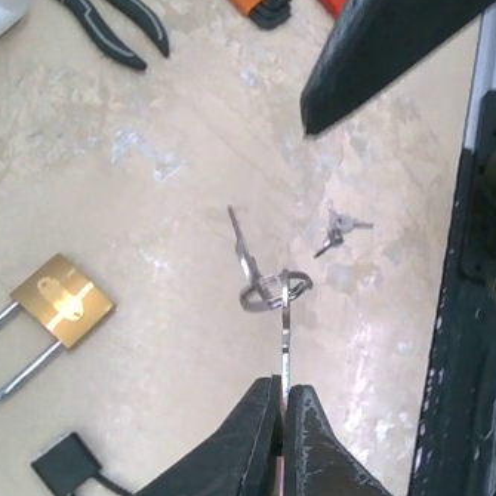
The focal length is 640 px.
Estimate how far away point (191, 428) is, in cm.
45.4
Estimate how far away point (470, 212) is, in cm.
56.4
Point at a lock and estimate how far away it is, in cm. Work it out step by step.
Pixel: (58, 293)
Opposite edges: (0, 313), (46, 361)
Size in the image = sqrt((46 - 0)^2 + (361 - 313)^2) = 66 px
True size ≈ 4.9 cm
Distance from the camera = focal length * true size / size in the image = 640 * 4.9 / 66 = 47.5 cm
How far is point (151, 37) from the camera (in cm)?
54.1
